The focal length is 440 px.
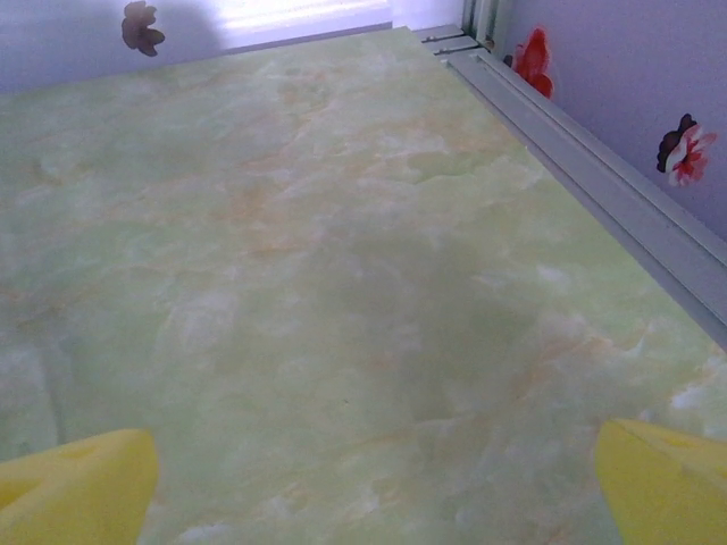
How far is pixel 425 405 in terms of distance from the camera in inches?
6.58

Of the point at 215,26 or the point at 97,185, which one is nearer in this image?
the point at 97,185

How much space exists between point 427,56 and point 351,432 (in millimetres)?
319

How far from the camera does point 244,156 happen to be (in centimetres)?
27.8

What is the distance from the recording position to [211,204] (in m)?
0.248

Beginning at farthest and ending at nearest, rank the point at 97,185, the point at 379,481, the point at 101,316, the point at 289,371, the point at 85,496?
the point at 97,185, the point at 101,316, the point at 289,371, the point at 379,481, the point at 85,496

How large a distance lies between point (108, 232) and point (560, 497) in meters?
0.243

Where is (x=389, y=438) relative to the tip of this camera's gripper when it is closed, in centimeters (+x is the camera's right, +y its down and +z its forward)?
(0.6, 2.3, 6.7)

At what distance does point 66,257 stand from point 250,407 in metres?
0.137

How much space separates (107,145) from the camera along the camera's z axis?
292 mm

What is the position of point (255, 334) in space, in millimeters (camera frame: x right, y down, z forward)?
(-48, 26, 191)

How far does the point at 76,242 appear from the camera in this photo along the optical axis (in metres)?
0.232

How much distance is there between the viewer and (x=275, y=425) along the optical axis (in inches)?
6.46

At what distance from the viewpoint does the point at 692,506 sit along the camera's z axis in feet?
0.220

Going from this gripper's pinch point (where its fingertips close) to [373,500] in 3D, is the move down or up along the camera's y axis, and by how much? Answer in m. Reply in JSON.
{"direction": "down", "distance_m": 0.039}

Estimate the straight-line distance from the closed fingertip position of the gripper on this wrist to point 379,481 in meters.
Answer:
0.067

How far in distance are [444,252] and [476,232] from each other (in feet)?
0.075

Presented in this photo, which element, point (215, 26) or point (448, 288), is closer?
point (448, 288)

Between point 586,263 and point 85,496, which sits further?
point 586,263

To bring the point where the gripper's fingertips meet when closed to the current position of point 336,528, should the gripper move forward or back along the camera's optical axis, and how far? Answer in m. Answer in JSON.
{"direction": "forward", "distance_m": 0.048}

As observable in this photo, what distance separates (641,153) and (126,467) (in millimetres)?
367

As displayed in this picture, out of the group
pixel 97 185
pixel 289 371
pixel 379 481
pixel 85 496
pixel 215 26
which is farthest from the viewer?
pixel 215 26

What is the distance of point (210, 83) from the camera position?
345mm

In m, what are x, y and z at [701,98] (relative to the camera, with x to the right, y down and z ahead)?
(0.207, -0.108, 0.271)

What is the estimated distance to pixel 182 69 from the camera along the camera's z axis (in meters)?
0.364

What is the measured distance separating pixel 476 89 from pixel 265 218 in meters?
0.227

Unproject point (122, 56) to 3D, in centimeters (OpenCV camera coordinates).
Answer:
(-21.1, -18.7, 37.8)
